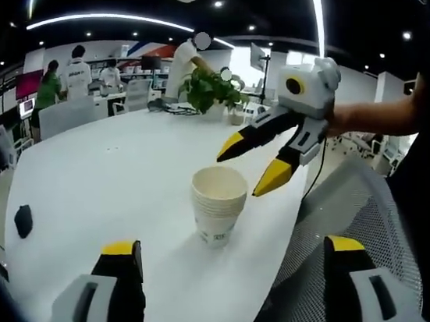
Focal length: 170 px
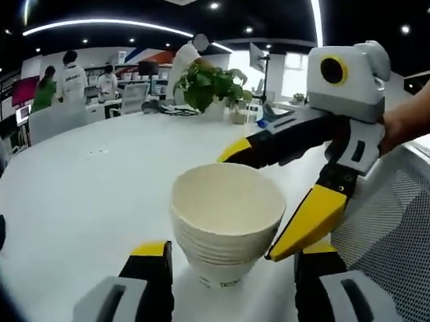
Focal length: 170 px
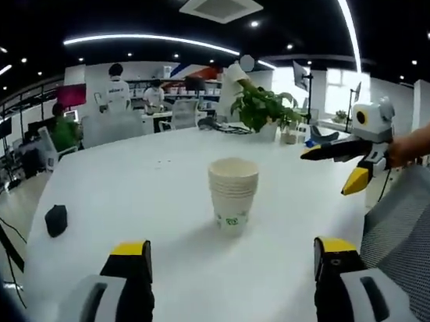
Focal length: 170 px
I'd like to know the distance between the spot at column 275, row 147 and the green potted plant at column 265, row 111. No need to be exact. The estimated distance from the green potted plant at column 265, row 111 to the spot at column 275, row 147 is 194 millimeters.
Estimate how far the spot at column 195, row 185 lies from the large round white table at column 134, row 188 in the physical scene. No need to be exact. Between the large round white table at column 134, row 188 and the spot at column 195, row 185, the distance is 166 millimeters.
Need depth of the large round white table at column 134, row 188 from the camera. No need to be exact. Relative to the camera, the large round white table at column 134, row 188 sits at a depth of 399 millimeters.
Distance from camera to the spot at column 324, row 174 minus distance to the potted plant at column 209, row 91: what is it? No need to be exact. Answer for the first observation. Behind the potted plant at column 209, row 91, at a greater camera distance, sits the spot at column 324, row 174, by 1350 millimeters.
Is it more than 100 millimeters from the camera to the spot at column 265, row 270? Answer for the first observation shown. yep
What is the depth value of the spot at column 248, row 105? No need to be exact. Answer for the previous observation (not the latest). In camera coordinates, the spot at column 248, row 105 has a depth of 815 millimeters.
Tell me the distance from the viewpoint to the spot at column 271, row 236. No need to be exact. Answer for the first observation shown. The spot at column 271, row 236 has a depth from the camera of 260 millimeters.
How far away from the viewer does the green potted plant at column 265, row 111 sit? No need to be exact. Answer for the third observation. Looking through the camera, the green potted plant at column 265, row 111 is about 788 millimeters away.
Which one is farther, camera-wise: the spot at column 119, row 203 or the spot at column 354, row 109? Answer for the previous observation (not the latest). Out of the spot at column 119, row 203 and the spot at column 354, row 109, the one further from the camera is the spot at column 119, row 203.
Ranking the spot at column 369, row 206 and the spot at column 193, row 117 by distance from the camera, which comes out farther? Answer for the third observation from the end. Of the spot at column 369, row 206 and the spot at column 193, row 117, the more distant from the viewpoint is the spot at column 193, row 117.
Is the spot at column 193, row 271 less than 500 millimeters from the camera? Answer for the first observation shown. yep
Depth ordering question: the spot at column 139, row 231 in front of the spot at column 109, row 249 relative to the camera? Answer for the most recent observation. nope
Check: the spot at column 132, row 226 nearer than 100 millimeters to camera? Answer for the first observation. nope
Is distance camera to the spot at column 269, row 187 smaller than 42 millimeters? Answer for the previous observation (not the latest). nope
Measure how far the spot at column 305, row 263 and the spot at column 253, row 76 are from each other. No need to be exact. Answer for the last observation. The vector from the spot at column 305, row 263 to the spot at column 253, row 76 has a length of 7129 millimeters.
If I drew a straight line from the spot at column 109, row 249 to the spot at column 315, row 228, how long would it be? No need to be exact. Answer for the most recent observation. A straight line from the spot at column 109, row 249 to the spot at column 315, row 228 would be 366 millimeters long.
